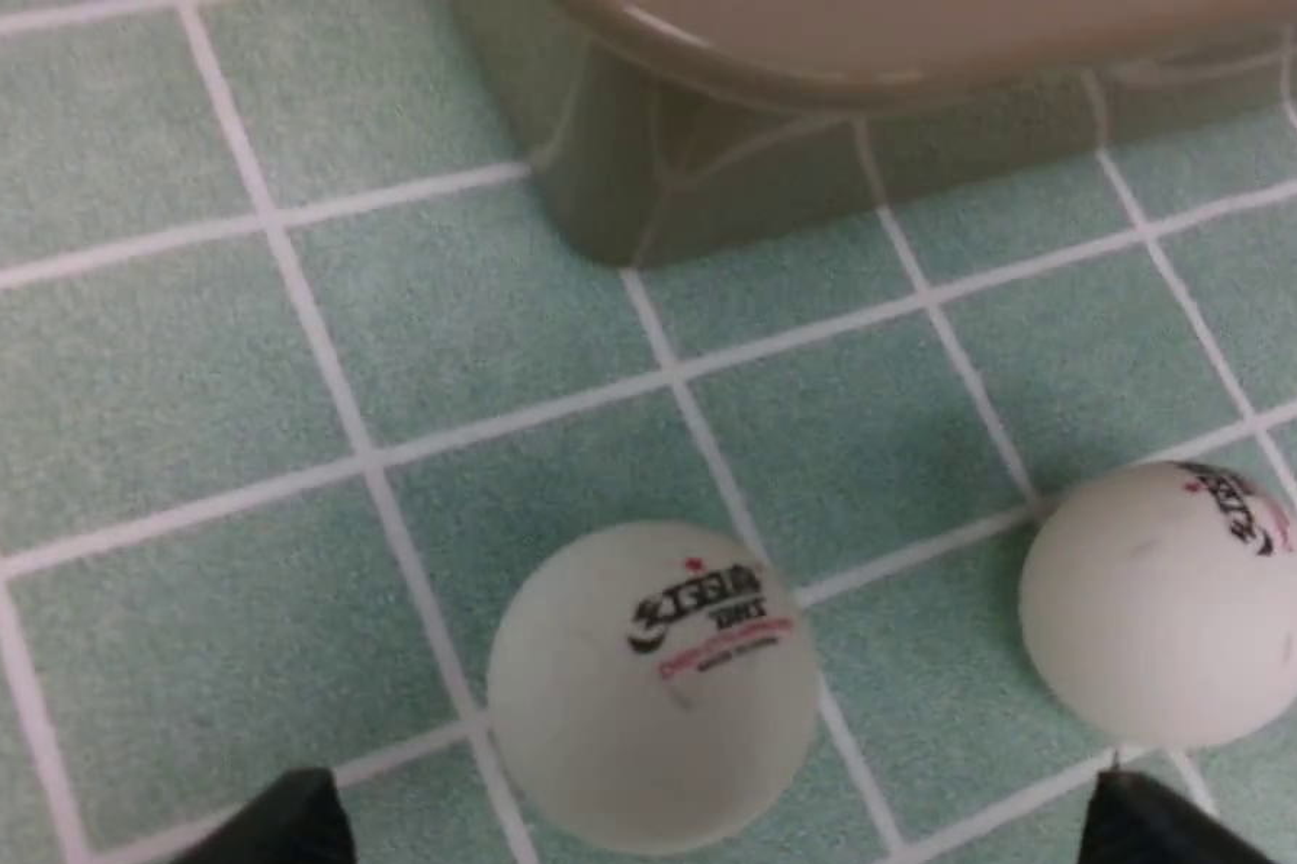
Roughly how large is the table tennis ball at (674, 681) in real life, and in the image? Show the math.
Actual span ~ 3.8 cm
Endpoints: (494, 733), (811, 642)
Span in pixels = sqrt((811 - 494)**2 + (733 - 642)**2) = 330 px
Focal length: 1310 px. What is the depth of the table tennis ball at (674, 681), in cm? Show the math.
Distance = focal length * actual span / span in pixels = 1310 * 3.8 / 330 = 15.1 cm
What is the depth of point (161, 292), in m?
0.183
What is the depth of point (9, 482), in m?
0.168
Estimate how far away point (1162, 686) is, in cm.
17.0
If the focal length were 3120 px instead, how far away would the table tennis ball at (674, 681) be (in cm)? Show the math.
Distance = focal length * actual span / span in pixels = 3120 * 3.8 / 330 = 35.9 cm
